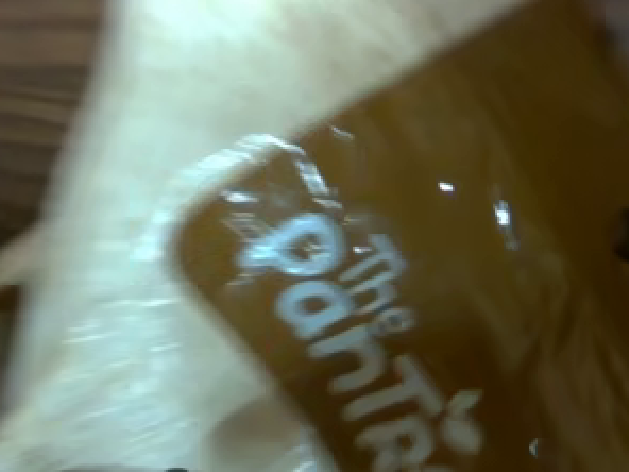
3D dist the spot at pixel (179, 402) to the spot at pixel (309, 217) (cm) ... 4.5
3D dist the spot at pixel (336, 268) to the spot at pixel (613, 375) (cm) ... 4.7
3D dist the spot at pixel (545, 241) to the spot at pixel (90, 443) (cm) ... 9.7
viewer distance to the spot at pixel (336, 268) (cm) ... 12.2
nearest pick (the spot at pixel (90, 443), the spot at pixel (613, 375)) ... spot at pixel (613, 375)
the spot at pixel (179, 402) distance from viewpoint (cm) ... 13.3
